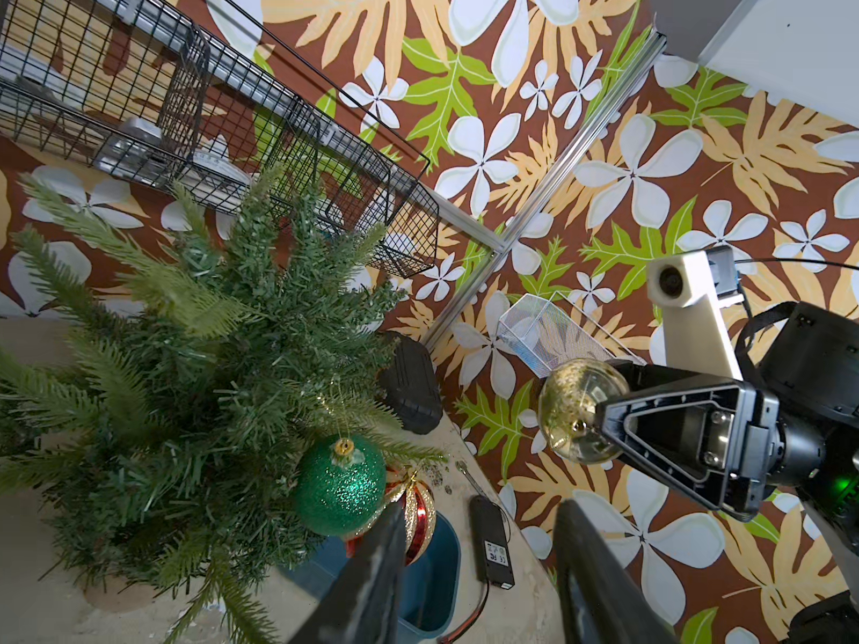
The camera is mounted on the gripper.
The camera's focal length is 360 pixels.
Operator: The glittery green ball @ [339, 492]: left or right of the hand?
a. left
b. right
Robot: a
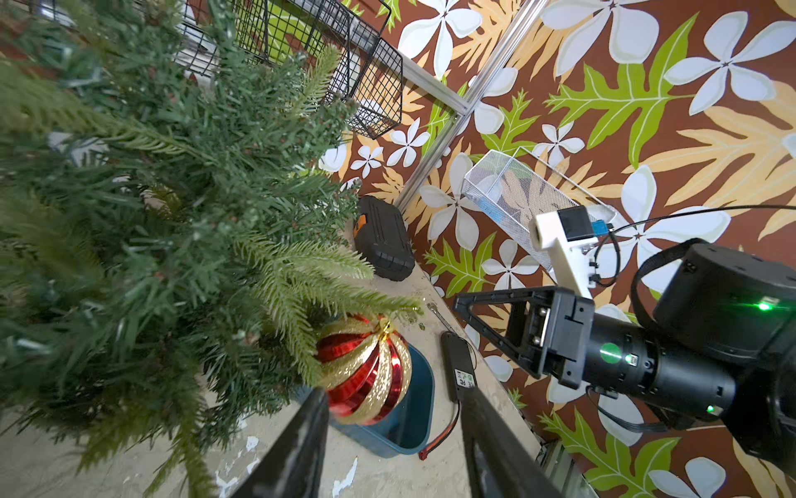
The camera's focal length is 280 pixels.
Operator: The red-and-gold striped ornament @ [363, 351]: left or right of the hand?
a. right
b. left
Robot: b
